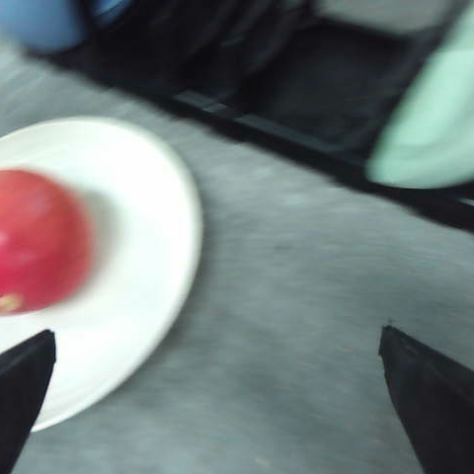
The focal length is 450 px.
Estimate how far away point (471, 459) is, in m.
0.08
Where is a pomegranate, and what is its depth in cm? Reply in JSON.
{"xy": [16, 232], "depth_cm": 21.3}
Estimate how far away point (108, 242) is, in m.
0.29
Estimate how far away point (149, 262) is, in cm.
27.1
